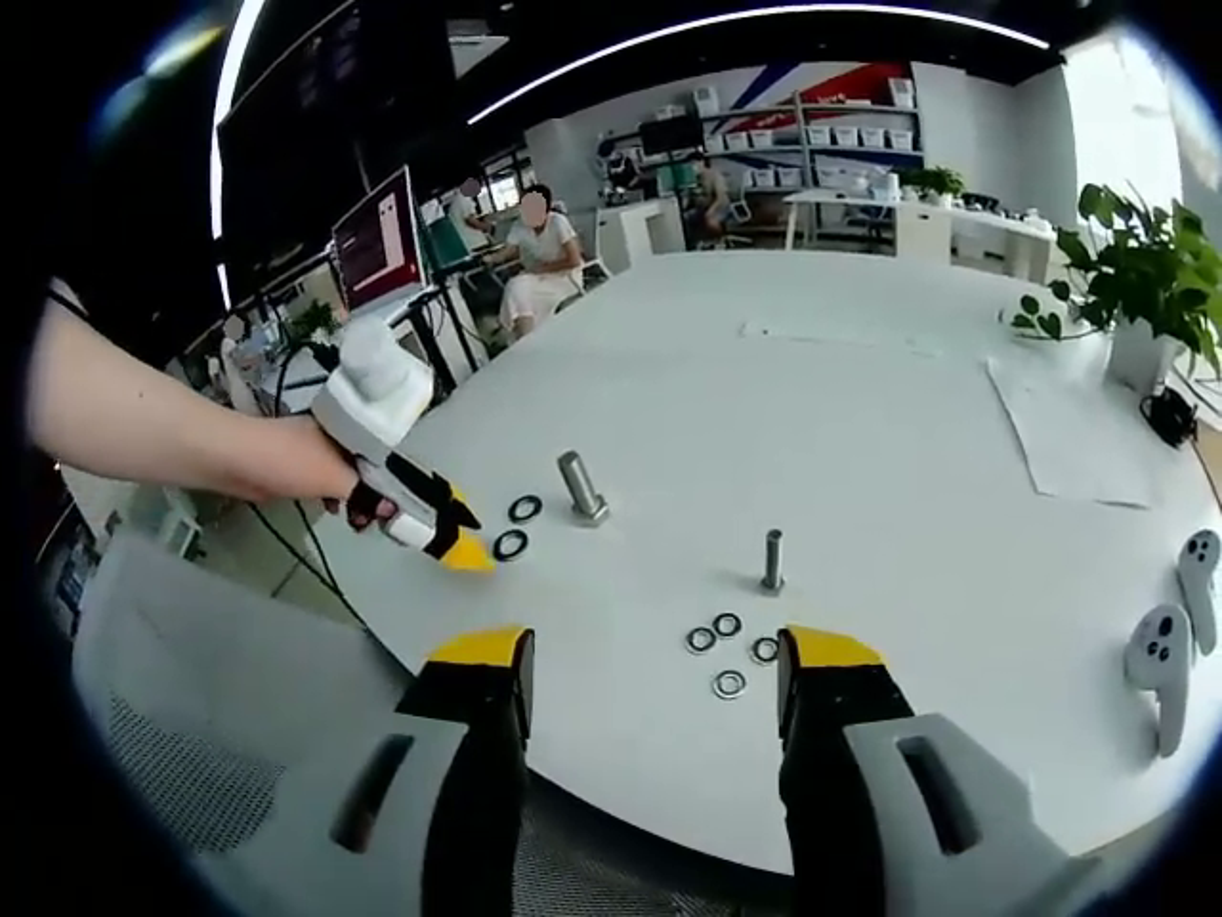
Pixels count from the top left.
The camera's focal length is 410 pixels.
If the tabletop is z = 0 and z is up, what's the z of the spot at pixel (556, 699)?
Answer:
The spot at pixel (556, 699) is 0.0 cm above the tabletop.
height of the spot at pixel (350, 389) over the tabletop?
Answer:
Measured up from the tabletop, the spot at pixel (350, 389) is at 19.9 cm.
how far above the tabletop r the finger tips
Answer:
To bring its tips level with the tabletop, the hand must descend 12.9 cm.
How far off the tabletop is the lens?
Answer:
The camera is 25.2 cm above the tabletop.
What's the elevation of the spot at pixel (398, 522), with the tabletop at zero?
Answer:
Measured up from the tabletop, the spot at pixel (398, 522) is at 10.7 cm.
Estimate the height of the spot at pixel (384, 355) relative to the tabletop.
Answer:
Relative to the tabletop, the height of the spot at pixel (384, 355) is 20.7 cm.
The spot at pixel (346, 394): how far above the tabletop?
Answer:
Relative to the tabletop, the height of the spot at pixel (346, 394) is 19.8 cm.
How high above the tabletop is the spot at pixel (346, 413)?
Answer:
Relative to the tabletop, the height of the spot at pixel (346, 413) is 18.8 cm.
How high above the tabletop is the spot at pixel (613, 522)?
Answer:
The spot at pixel (613, 522) is 0.0 cm above the tabletop.
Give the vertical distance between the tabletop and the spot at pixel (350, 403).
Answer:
Measured up from the tabletop, the spot at pixel (350, 403) is at 19.2 cm.
